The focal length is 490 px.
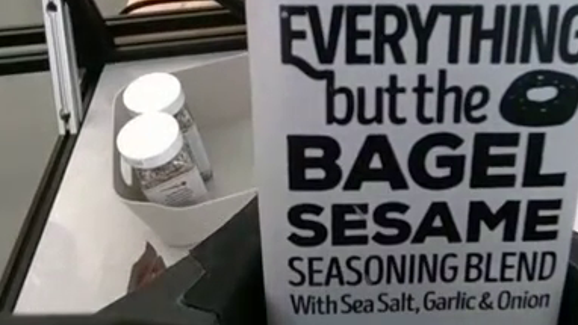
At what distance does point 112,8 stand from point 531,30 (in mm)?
745

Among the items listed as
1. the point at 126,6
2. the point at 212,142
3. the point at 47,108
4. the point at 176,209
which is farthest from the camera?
the point at 126,6

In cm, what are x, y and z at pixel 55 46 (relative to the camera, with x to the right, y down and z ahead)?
(-24.8, -12.5, 54.0)

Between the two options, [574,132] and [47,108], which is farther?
[47,108]

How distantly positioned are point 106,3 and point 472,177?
2.475 ft

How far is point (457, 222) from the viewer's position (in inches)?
2.66

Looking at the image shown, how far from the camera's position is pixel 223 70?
46.2 cm

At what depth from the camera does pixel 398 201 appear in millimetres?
67

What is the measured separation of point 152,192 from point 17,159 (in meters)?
0.24

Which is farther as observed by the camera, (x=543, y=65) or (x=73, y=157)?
(x=73, y=157)

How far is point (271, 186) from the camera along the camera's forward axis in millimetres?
68

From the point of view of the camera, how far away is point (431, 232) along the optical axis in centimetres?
6.8

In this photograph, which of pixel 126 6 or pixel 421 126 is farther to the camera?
pixel 126 6

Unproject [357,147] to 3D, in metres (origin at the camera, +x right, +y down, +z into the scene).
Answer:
(0.009, -0.002, 0.064)

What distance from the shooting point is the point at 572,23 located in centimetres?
5.7

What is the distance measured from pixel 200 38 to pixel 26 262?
307 mm

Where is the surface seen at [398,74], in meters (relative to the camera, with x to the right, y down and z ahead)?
(0.014, -0.011, 0.061)

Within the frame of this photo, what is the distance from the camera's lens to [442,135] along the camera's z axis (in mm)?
63

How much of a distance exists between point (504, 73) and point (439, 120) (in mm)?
10

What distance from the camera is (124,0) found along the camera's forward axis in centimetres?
72.7

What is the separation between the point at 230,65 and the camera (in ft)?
1.51

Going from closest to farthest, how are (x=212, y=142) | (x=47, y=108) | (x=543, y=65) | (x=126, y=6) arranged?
(x=543, y=65) → (x=212, y=142) → (x=47, y=108) → (x=126, y=6)
